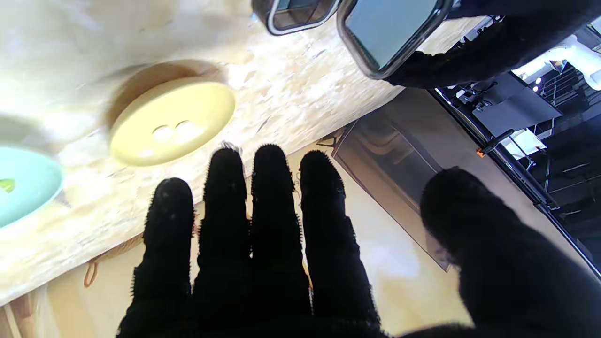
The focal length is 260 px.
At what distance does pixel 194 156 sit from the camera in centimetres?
30.7

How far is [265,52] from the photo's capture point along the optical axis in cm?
21.2

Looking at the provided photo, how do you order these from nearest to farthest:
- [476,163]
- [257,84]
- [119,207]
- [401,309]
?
[257,84] < [119,207] < [401,309] < [476,163]

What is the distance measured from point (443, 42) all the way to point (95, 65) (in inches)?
27.48

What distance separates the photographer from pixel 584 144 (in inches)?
139.28

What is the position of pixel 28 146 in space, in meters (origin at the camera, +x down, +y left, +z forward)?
(-0.012, 0.155, 0.150)

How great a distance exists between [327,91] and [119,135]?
0.987 ft

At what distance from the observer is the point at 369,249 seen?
1.903 ft

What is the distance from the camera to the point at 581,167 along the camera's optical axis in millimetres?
3524

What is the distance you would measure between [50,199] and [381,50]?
24.5cm

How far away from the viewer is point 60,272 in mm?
377

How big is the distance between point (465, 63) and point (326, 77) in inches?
6.47

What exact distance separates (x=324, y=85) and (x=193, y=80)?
236mm

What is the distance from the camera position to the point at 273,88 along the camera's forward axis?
27.9cm

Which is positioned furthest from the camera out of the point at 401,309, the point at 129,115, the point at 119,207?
the point at 401,309

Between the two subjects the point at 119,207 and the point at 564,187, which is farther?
the point at 564,187

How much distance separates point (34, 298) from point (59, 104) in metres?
0.393

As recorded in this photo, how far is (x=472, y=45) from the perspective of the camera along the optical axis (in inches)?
8.32

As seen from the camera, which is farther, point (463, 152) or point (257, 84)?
point (463, 152)

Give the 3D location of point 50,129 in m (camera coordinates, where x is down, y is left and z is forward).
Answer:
(-0.023, 0.140, 0.149)

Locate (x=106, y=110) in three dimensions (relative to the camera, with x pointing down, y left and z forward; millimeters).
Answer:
(-36, 116, 163)

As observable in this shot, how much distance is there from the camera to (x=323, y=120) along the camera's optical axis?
55.2 cm
